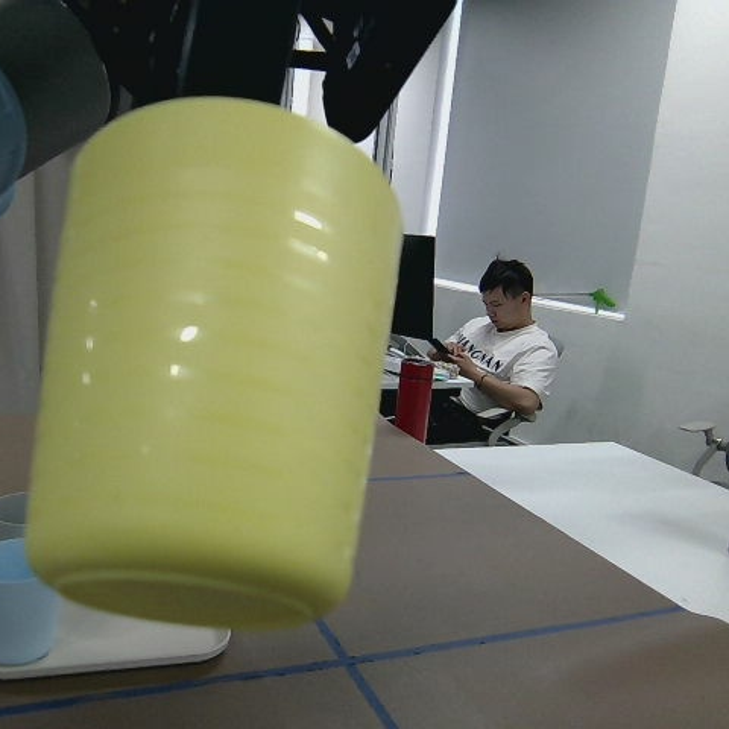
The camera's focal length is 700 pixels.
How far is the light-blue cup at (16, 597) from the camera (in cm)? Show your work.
True span ≈ 10.6 cm
Opposite edges: (9, 539), (25, 662)
Apparent span = √((25 - 9)² + (662 - 539)²) = 124 px
Distance from the camera = focal length · true span / apparent span = 700 · 10.6 / 124 = 59.8 cm
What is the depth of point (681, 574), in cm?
105.9
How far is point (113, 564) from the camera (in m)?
0.140
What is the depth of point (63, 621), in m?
0.655
